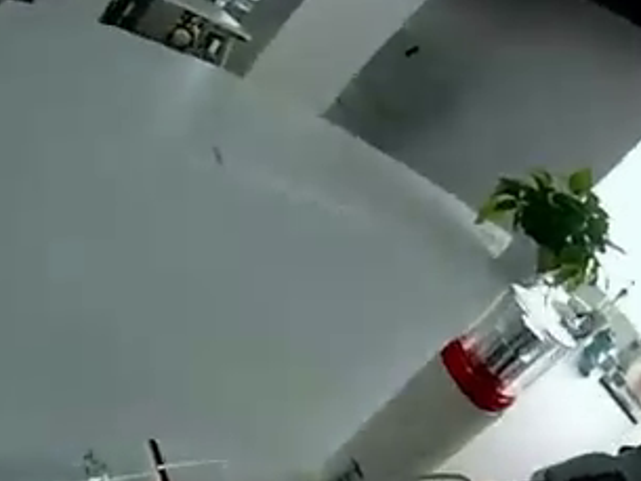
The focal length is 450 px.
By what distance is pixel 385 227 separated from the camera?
0.753 meters

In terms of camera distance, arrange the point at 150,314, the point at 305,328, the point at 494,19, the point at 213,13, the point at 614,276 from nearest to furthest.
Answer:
the point at 150,314, the point at 305,328, the point at 614,276, the point at 213,13, the point at 494,19

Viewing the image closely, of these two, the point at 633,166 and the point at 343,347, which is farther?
the point at 633,166

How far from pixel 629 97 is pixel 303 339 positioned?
8.868 ft

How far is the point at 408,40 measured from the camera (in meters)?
3.255

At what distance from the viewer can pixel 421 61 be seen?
3133 millimetres

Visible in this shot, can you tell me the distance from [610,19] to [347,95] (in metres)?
2.054

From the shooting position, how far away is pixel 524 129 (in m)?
2.518

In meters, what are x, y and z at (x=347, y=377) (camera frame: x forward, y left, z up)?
(0.349, -0.021, -0.111)

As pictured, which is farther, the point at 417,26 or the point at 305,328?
the point at 417,26

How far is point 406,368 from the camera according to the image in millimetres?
414

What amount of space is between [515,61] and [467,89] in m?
0.388

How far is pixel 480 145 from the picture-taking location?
268.9 cm

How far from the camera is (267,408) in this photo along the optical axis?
272 mm

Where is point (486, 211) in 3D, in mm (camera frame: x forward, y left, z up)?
(1235, -475, 98)

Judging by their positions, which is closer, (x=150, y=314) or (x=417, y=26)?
(x=150, y=314)

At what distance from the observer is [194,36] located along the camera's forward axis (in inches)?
155.84

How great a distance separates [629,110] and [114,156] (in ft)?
8.826

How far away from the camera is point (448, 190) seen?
2776 millimetres

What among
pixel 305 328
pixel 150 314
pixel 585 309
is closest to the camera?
pixel 150 314

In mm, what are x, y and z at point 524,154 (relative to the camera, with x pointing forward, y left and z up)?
(2486, -1194, 578)

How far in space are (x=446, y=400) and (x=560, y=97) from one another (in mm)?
2798

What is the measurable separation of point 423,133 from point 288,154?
242.4 centimetres
